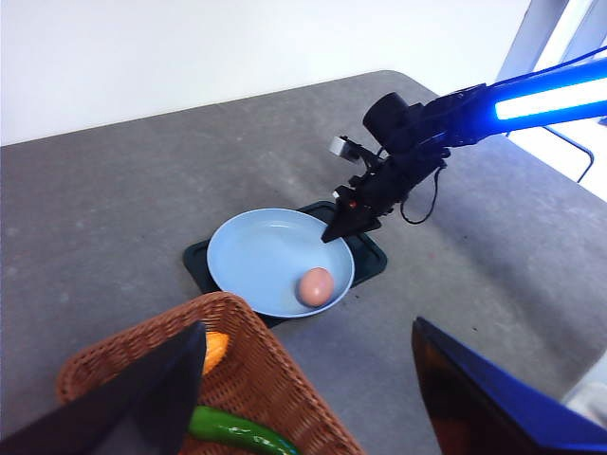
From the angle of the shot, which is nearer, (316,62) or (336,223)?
(336,223)

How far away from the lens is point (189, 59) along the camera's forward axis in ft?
2.679

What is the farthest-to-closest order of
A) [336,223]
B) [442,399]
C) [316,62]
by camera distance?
[316,62] > [336,223] > [442,399]

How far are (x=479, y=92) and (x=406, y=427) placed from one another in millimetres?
373

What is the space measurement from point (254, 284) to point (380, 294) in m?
0.180

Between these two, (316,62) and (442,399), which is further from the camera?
(316,62)

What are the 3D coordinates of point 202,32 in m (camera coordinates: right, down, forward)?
(-0.208, -0.357, 0.796)

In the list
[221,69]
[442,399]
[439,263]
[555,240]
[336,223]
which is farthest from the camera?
[221,69]

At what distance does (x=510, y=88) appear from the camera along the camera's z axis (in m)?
0.428

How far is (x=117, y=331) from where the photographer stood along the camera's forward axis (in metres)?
0.506

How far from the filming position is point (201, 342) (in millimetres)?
117

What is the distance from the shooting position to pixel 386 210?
1.920 feet

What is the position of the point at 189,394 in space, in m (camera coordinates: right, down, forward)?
(-0.032, 0.043, 0.110)

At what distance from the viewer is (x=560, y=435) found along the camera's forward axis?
0.070m

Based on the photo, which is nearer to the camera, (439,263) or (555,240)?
(439,263)

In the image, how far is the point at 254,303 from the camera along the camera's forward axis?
55.6cm

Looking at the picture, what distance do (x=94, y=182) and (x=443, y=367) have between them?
2.298ft

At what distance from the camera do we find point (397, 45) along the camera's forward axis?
3.831 feet

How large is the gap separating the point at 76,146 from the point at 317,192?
0.417 metres

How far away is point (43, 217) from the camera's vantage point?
2.007 ft

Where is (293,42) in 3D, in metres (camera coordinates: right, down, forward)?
(-0.048, -0.404, 0.945)

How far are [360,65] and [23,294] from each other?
923 mm

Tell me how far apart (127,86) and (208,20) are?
18.9 cm
